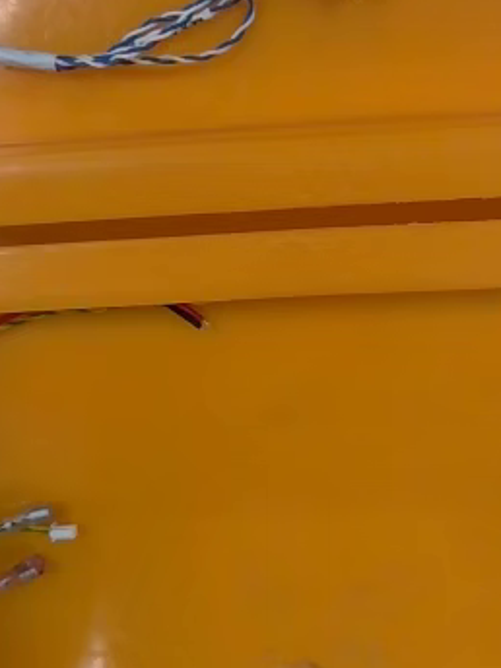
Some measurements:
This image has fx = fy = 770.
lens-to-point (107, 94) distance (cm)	23
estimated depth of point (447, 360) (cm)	24
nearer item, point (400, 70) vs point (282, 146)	point (282, 146)
